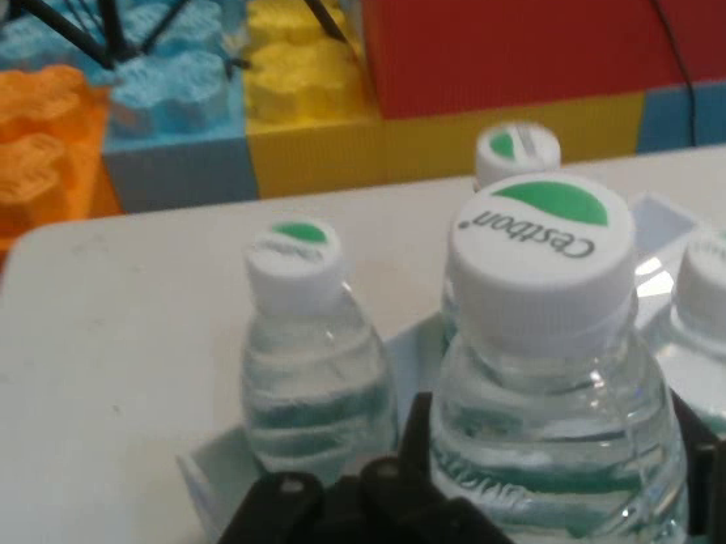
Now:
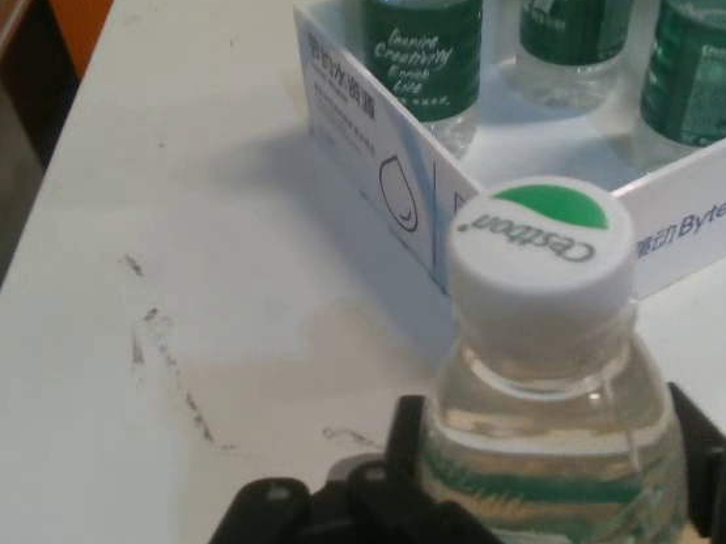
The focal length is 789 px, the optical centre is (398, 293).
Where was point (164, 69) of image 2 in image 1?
[34, 457]
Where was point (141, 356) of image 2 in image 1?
out of view
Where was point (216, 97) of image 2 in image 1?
[95, 497]
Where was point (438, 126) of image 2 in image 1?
out of view
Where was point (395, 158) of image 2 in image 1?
out of view
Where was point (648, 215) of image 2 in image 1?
out of view
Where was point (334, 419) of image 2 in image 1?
out of view
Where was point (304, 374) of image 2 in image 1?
out of view
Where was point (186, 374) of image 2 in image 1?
out of view
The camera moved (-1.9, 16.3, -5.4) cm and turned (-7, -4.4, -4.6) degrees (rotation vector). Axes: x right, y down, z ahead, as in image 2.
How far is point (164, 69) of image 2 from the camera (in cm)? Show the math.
In image 1: (34, 457)
Lens distortion: small
Without the rotation = (34, 457) rotated by (7, 4.4, 4.6) degrees = (102, 329)
Shift in y = 329 - 69 = 260 px
Pixels from centre = 329 - 293 = 36 px
Depth = (focal length * move down - pixels from centre * move ahead) / shift = (789 * 16.3 - 36 * (-5.4)) / 260 = (12860.7 - (-194.4)) / 260 = 13055.1 / 260 = 50.2 cm
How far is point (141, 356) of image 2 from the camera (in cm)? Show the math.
In image 1: out of view, so can't triangulate
Estimated depth: about 35.7 cm
